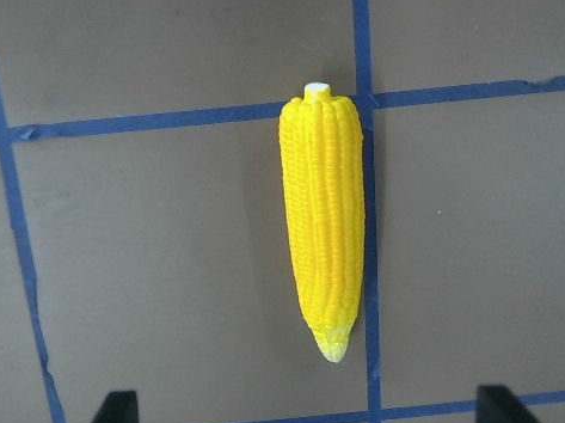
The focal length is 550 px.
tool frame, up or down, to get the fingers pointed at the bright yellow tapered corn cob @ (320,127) up
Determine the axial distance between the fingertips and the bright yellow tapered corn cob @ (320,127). about 6.5 inches
